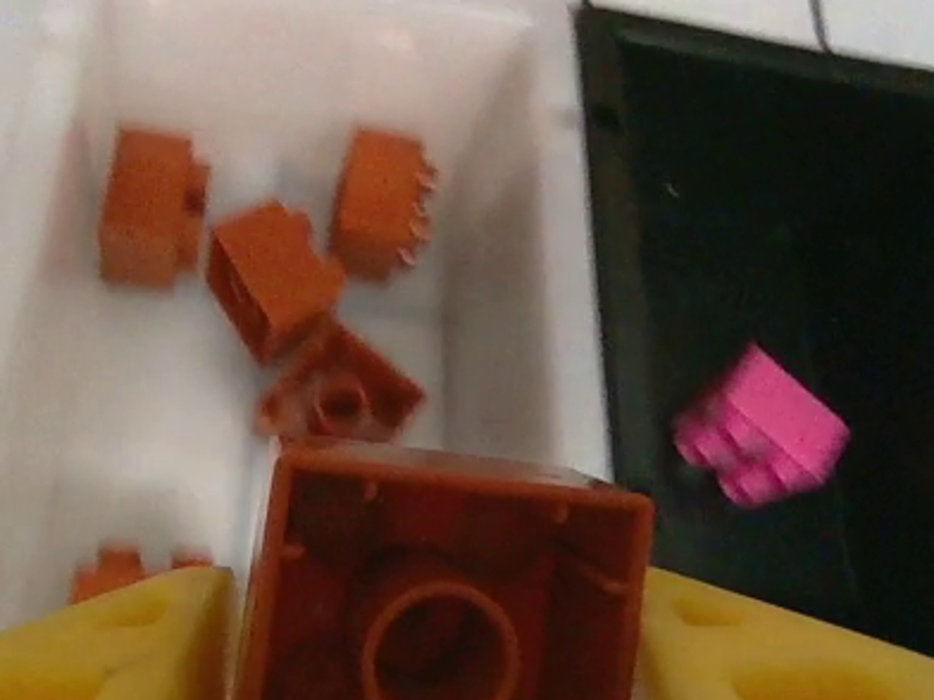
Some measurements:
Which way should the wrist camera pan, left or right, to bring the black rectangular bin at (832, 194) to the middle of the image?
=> Right
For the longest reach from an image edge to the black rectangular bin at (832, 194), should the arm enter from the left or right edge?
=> Left
